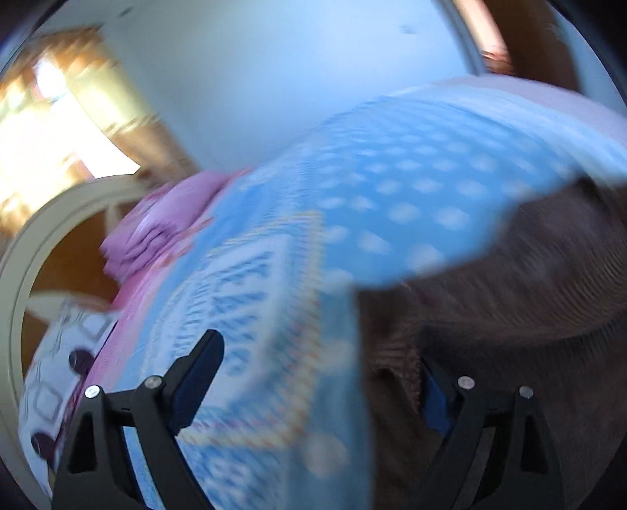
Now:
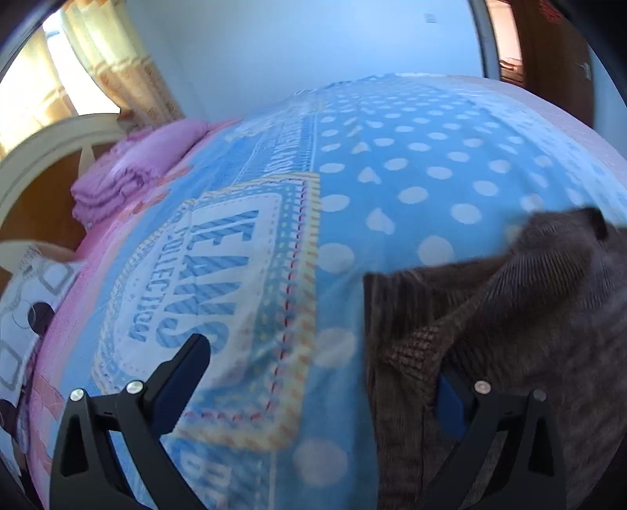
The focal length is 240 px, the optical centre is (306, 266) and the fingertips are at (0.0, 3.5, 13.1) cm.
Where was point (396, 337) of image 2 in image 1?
[382, 340]
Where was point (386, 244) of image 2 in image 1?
[381, 264]
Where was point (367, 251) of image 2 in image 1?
[364, 272]
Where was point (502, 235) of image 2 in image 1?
[490, 232]
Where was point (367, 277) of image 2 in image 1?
[362, 293]
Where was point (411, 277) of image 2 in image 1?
[401, 287]
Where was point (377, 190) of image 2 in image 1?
[372, 215]
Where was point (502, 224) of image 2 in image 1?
[490, 222]
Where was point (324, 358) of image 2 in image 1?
[328, 367]
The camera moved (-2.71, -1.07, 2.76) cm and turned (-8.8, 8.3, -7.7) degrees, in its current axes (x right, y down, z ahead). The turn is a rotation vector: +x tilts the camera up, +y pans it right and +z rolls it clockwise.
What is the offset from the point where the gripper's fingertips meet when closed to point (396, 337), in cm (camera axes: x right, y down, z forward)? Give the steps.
Same point in image 1: (382, 340)
Lens distortion: small
With the camera's turn undone = (382, 340) rotated by (8.8, -8.3, 7.7) degrees = (336, 306)
Disparity in x = 336 - 396 = -60 px
Pixels from centre = 336 - 306 = 30 px
Depth = (focal length × move right - pixels from centre × move ahead) / disparity = (240 × (-2.71) - 30 × 2.76) / (-60) = (-650.4 - 82.8) / (-60) = -733.2 / (-60) = 12.2 cm
Right of the camera ≈ 5.0 cm
Down from the camera ≈ 3.9 cm
From the fingertips = (right, down, depth) - fingertips = (5.0, 3.9, 12.2) - (0.0, 3.5, 13.1) = (5.0, 0.4, -0.9) cm
Between the fingers? maybe
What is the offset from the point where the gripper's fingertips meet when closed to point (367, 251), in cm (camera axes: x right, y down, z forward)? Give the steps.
Same point in image 1: (364, 272)
Lens distortion: small
With the camera's turn undone = (364, 272) rotated by (8.8, -8.3, 7.7) degrees = (330, 241)
Disparity in x = 330 - 367 = -37 px
Pixels from centre = 330 - 306 = 24 px
Depth = (focal length × move right - pixels from centre × move ahead) / disparity = (240 × (-2.71) - 24 × 2.76) / (-37) = (-650.4 - 66.24) / (-37) = -716.64 / (-37) = 19.4 cm
Right of the camera ≈ 5.1 cm
Down from the camera ≈ -1.3 cm
From the fingertips = (right, down, depth) - fingertips = (5.1, -1.3, 19.4) - (0.0, 3.5, 13.1) = (5.1, -4.8, 6.3) cm
Between the fingers? no
